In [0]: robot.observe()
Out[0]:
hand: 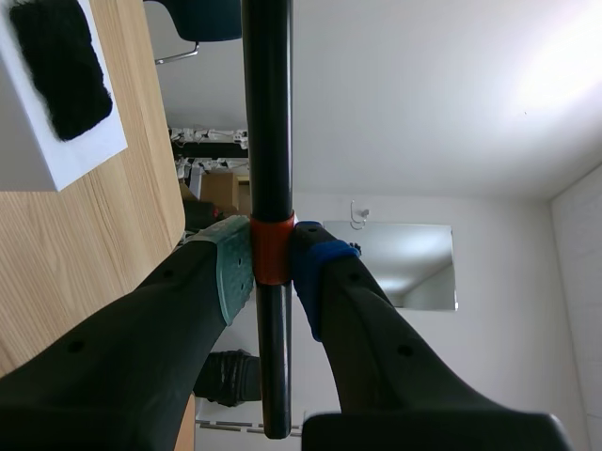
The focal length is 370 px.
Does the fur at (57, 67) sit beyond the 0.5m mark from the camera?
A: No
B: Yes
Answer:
A
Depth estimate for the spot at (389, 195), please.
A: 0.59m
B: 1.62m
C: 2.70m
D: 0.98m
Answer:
C
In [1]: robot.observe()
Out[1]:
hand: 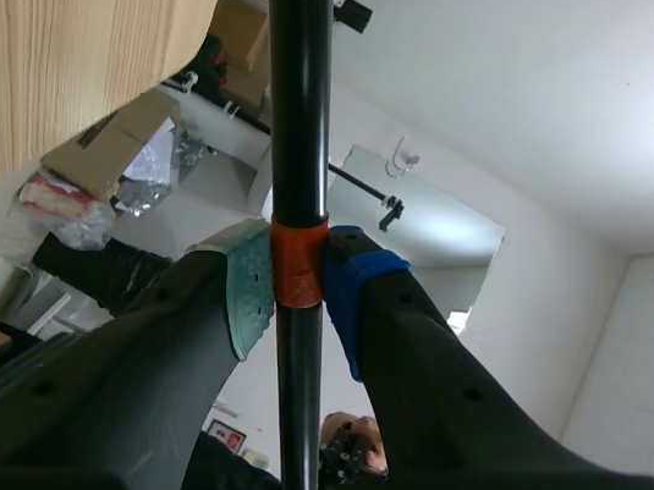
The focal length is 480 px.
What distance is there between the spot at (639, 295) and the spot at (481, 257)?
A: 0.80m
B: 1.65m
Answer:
A
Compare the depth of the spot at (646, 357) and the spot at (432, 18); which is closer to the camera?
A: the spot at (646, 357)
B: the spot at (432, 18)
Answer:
B
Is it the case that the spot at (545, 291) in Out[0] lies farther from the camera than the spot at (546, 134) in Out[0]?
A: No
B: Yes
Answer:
B
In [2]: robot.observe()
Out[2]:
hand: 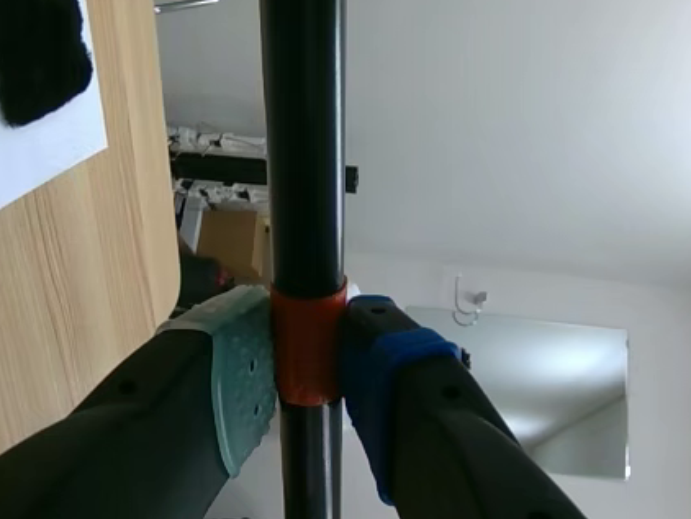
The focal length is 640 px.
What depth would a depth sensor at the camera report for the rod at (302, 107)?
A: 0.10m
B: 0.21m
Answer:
A
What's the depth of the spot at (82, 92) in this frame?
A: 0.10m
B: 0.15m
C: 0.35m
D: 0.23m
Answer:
C
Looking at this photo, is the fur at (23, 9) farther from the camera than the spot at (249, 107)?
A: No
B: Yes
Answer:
A
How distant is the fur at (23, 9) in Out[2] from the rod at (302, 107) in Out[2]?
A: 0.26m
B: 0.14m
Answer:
A
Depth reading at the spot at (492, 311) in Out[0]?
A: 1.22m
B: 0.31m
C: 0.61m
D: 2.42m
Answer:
D
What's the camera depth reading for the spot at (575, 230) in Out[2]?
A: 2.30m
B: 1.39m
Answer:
A
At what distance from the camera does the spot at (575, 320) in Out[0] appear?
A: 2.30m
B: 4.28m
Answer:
A
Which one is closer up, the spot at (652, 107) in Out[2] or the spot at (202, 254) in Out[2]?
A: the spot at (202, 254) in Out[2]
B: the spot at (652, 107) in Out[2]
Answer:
B
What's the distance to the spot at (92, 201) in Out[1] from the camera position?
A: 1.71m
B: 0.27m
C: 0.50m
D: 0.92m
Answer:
A
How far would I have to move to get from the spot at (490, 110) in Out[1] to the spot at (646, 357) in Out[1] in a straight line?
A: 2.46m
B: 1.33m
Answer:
B
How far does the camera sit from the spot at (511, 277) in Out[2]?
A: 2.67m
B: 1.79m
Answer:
A
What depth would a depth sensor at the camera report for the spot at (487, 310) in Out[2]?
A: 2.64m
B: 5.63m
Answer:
A
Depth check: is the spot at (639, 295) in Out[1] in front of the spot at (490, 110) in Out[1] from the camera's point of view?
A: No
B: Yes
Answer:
A
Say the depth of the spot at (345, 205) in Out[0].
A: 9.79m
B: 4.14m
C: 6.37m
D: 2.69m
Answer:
D
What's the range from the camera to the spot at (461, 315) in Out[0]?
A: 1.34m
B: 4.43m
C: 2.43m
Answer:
C
